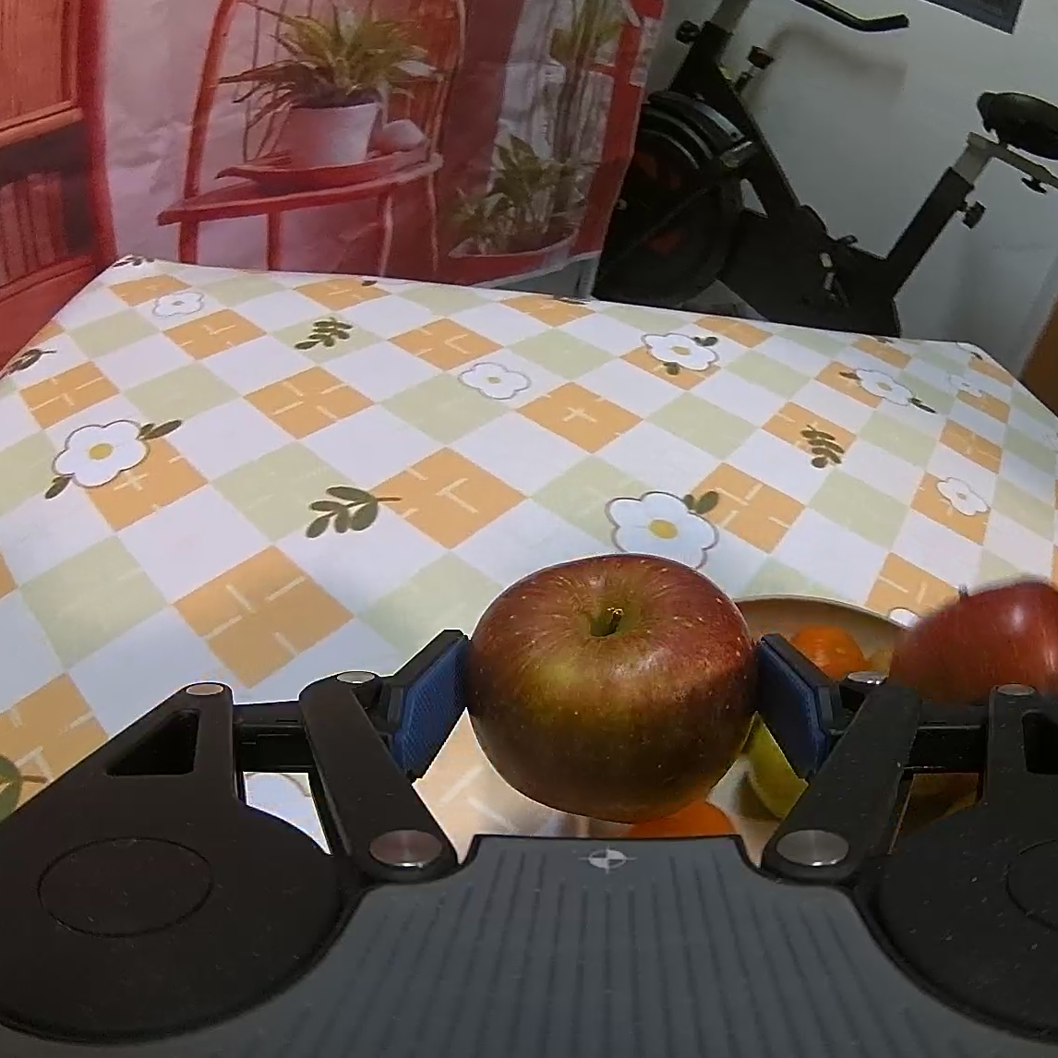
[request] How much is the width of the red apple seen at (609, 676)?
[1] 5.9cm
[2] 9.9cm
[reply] 1
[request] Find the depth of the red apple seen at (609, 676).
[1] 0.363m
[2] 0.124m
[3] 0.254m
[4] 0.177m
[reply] 2
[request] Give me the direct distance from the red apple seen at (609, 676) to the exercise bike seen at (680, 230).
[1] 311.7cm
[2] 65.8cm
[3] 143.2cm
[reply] 3
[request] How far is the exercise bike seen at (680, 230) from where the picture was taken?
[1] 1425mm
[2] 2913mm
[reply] 1
